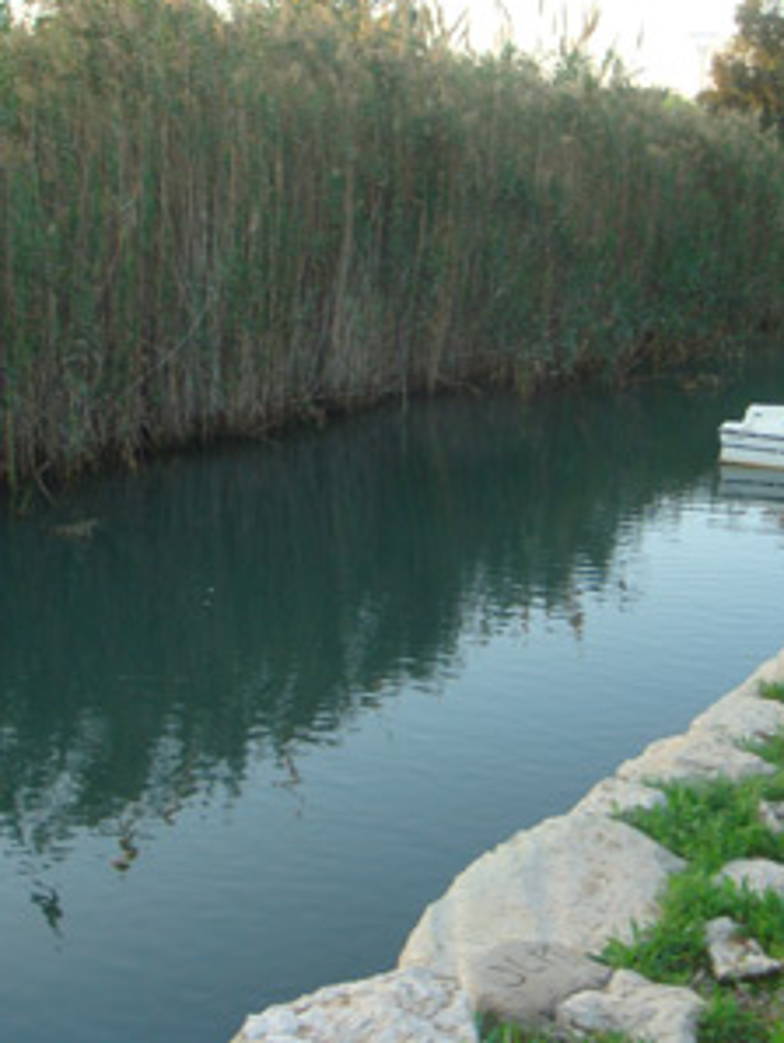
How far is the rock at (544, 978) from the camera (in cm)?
366.0
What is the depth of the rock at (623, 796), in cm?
485.2
